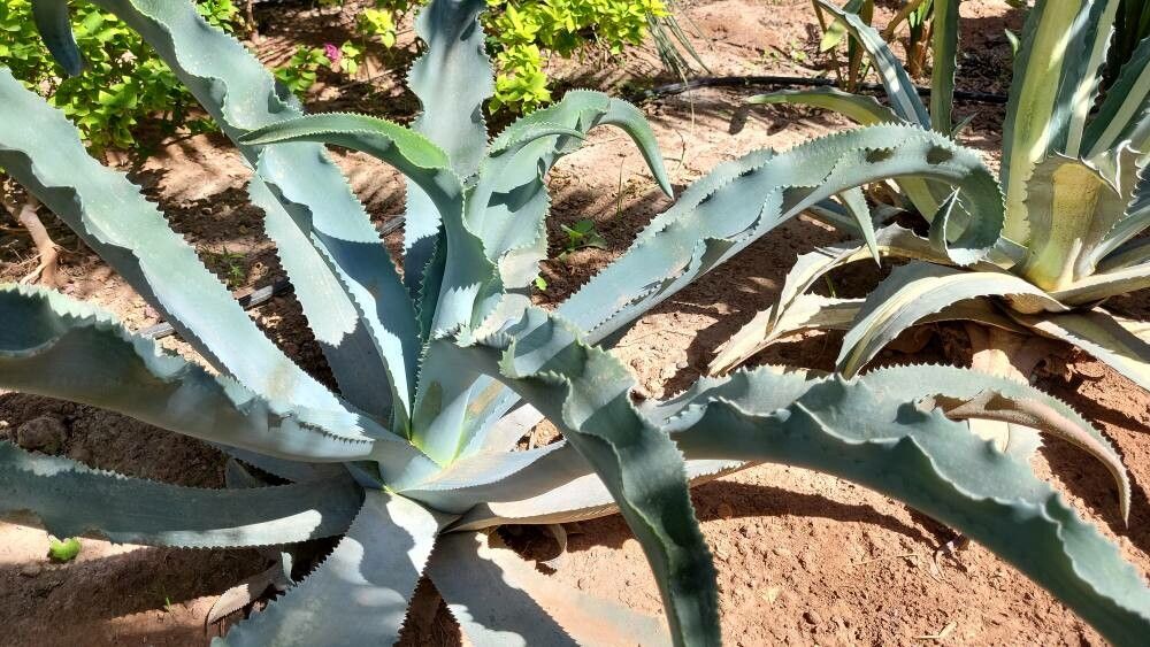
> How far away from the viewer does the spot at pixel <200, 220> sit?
Close to 2.656 m.
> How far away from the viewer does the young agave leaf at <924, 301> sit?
Close to 2.092 m.
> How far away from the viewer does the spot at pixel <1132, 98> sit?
Close to 2.260 m.
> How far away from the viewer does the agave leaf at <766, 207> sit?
Close to 1.650 m.
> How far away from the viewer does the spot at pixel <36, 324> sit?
Close to 1.389 m.
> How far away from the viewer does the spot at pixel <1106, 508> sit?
Close to 2.068 m.
